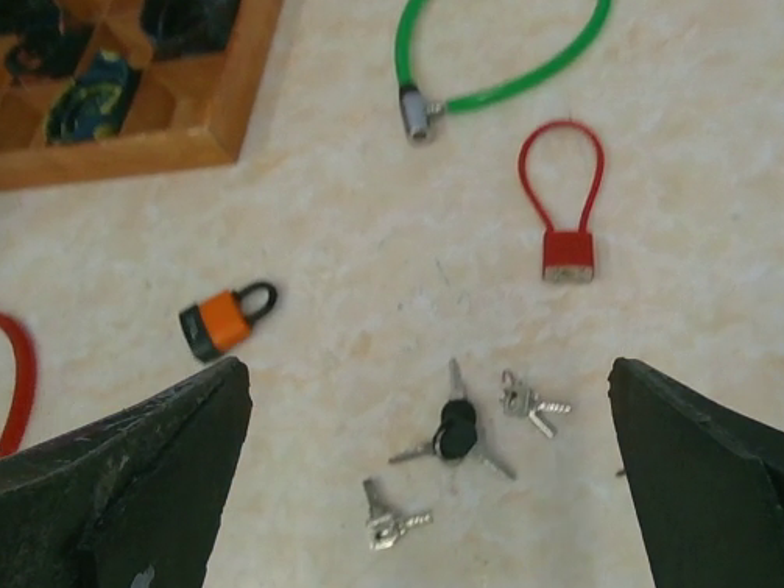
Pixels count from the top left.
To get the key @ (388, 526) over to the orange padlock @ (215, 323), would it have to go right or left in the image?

left

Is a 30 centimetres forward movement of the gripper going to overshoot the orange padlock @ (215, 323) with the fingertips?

yes

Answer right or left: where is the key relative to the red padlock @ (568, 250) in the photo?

left

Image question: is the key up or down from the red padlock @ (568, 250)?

down

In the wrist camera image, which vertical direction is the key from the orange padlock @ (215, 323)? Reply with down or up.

down

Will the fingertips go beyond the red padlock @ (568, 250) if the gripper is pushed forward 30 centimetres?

yes

